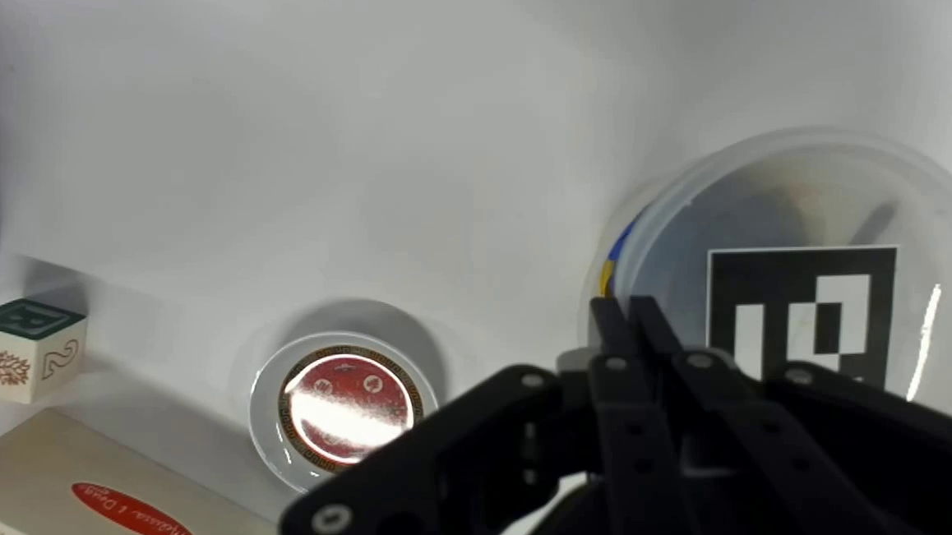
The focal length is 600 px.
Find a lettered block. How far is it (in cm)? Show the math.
Pixel: (40, 354)
Opposite edges: (37, 302), (37, 400)
Size in pixels = 400 - 302 = 98 px
Physical size ≈ 4.4 cm
Depth = focal length * physical size / size in pixels = 600 * 4.4 / 98 = 26.9 cm
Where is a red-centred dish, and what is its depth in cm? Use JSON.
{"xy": [266, 396], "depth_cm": 27.7}
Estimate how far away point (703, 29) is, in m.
0.243
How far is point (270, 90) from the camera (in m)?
0.250
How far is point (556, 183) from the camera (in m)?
0.259
